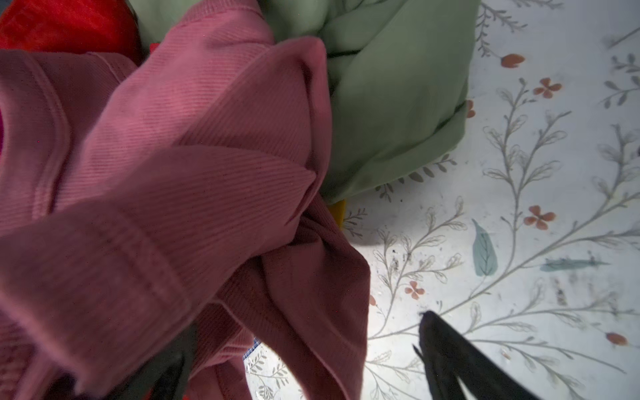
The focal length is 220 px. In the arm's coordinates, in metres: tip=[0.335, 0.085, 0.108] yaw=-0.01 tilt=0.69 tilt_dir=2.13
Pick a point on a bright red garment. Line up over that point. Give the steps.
Bright red garment: pixel (78, 27)
Spot straight below the gripper: (355, 272)
Error right in the picture ≈ -0.138 m
Error up in the picture ≈ 0.151 m
Picture right, in the arm's axes = (cos(yaw), sin(yaw)) = (cos(-0.01), sin(-0.01)) = (1.000, -0.010)
Picture up, in the arm's axes = (-sin(yaw), cos(yaw)) = (0.010, 1.000)
Move = error right × picture right + error up × picture up = -0.138 × (1.000, -0.010) + 0.151 × (0.010, 1.000) = (-0.136, 0.152) m
New position = tip + move = (0.335, 0.085) + (-0.136, 0.152) = (0.199, 0.237) m
Distance to move = √((-0.136)² + 0.152²) = 0.204 m
Lined up to begin with (within 0.02 m)? 0.204 ≥ 0.02, so no
